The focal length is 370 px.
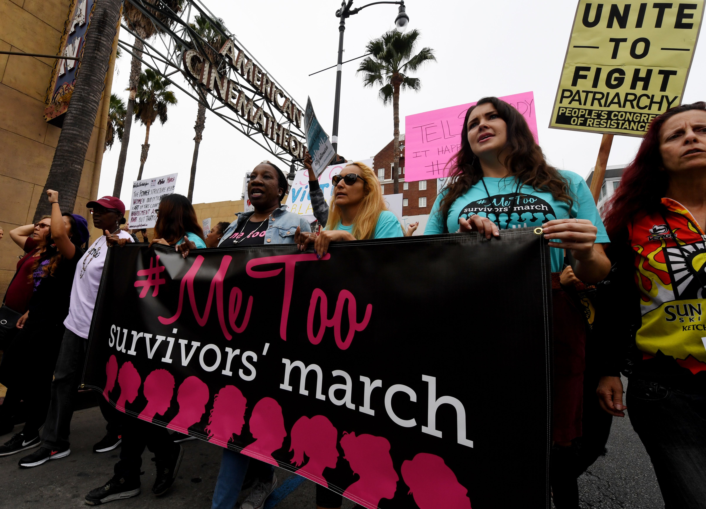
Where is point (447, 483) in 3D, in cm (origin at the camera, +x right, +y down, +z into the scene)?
(34, 82, 133)

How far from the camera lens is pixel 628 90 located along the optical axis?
2725mm

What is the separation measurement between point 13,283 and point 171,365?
91.8 inches

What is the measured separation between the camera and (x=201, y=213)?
18.4 meters

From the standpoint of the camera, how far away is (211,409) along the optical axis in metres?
2.02

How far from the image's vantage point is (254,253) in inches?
83.7

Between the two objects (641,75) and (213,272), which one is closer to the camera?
(213,272)

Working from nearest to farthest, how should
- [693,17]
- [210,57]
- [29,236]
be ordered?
1. [693,17]
2. [29,236]
3. [210,57]

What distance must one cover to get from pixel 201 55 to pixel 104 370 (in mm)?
8159

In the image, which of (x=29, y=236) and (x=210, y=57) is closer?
(x=29, y=236)

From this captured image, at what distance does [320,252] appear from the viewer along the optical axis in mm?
1845

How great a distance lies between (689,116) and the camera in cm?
149

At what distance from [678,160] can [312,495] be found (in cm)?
276

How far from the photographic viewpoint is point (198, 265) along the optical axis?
2.33m

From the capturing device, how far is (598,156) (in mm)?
2826

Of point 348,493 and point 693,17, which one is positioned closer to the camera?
point 348,493

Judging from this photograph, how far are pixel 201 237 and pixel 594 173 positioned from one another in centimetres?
304

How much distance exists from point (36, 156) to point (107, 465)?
236 inches

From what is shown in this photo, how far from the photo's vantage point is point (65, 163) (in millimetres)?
4918

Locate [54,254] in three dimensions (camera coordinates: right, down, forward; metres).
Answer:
(-2.58, 0.00, 3.18)

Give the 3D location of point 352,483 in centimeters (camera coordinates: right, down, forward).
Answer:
(0, 96, 154)

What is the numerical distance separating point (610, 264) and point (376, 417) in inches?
44.1

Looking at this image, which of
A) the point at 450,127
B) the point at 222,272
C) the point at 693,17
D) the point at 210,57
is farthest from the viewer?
the point at 210,57
